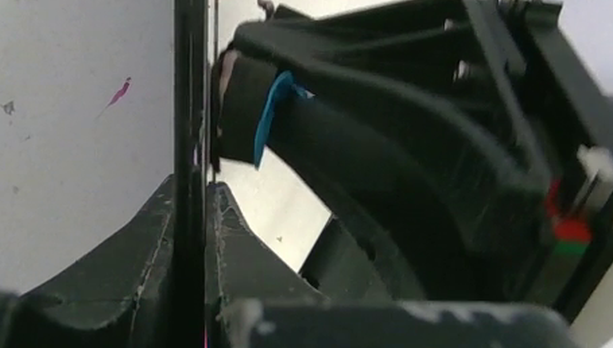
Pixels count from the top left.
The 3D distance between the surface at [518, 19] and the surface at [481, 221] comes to eight centimetres.
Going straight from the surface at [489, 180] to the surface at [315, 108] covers nine centimetres.
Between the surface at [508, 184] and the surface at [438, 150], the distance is three centimetres.
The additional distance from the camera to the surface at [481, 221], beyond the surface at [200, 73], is four centimetres.
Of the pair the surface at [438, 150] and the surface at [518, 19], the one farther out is the surface at [518, 19].
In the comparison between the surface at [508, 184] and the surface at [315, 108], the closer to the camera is the surface at [508, 184].
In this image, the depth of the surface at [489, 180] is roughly thirteen centimetres.
